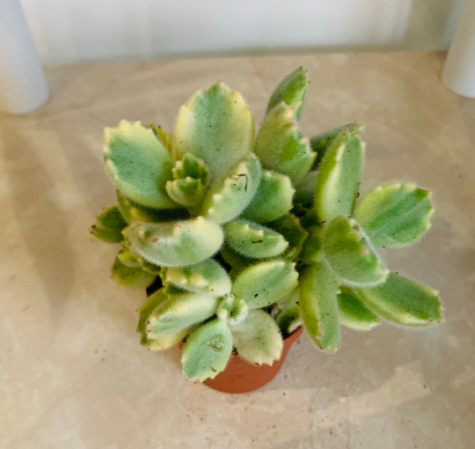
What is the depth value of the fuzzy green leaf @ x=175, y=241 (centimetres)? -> 22.2 cm.
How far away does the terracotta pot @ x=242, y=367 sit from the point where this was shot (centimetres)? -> About 29.4 cm.
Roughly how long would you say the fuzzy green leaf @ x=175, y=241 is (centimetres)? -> I'd put the fuzzy green leaf @ x=175, y=241 at 3.0 cm.
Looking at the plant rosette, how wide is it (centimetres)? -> Somewhere near 11.8 cm.
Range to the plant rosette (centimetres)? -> 23.0 cm, roughly.
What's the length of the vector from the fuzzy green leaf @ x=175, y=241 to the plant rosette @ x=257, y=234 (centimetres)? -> Roughly 2.7 cm.
